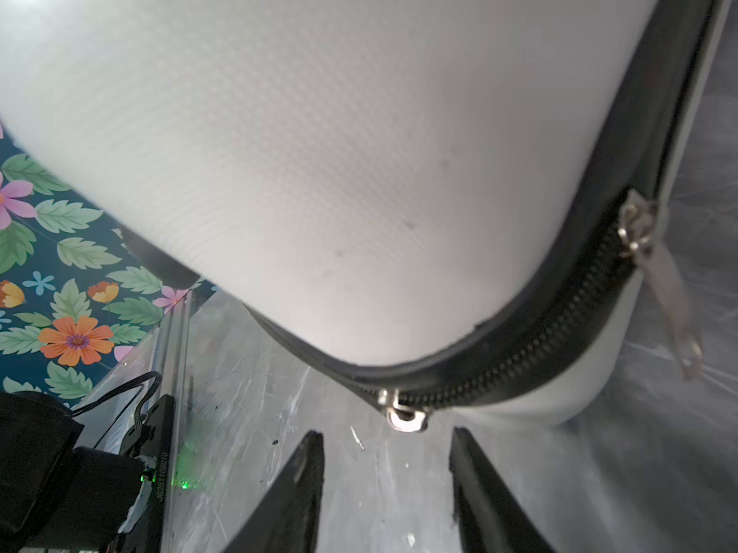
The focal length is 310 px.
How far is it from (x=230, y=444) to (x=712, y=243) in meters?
0.355

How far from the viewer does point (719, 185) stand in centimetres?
15.6

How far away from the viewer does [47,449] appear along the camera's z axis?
0.245 m

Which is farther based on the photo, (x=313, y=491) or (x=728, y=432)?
(x=728, y=432)

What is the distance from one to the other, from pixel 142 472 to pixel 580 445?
35.8 cm

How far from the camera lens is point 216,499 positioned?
0.253 m

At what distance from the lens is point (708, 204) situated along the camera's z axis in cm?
15.5

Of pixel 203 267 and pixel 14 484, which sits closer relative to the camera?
pixel 203 267

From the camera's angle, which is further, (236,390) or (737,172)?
(236,390)

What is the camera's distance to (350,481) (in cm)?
19.3

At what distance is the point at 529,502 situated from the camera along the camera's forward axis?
0.449ft

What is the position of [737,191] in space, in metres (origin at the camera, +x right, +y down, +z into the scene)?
(0.191, -0.042, 0.150)

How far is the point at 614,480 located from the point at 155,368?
526 millimetres

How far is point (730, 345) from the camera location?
12.3 centimetres

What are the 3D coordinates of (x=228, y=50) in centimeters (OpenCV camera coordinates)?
(-1.8, -2.8, 4.1)

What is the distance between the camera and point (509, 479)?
0.146 m
